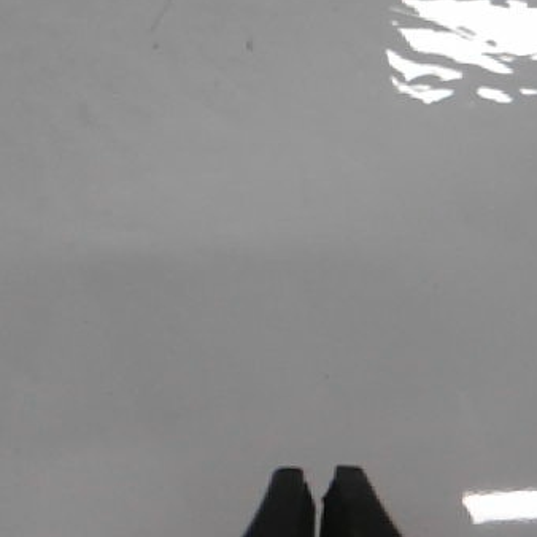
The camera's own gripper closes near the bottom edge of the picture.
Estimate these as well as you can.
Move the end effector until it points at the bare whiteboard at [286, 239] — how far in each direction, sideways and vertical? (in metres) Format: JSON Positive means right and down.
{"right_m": -0.005, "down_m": -0.027}

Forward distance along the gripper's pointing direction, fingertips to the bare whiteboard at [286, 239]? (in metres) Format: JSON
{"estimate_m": 0.059}

